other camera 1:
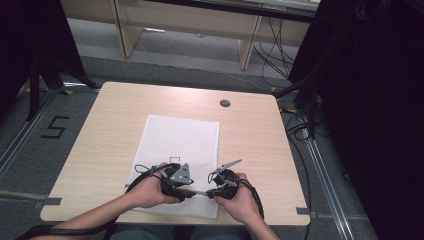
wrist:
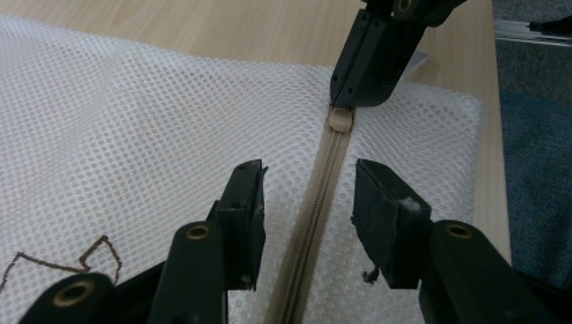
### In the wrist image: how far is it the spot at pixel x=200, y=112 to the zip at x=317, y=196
3.4 inches.

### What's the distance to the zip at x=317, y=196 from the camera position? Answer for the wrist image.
5.7 inches.

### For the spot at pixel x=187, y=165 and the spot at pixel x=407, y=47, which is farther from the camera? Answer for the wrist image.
The spot at pixel x=187, y=165.

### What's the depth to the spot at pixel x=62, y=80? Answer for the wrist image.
7.5 inches.

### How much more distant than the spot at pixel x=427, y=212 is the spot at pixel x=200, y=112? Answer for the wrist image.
4.1 inches.

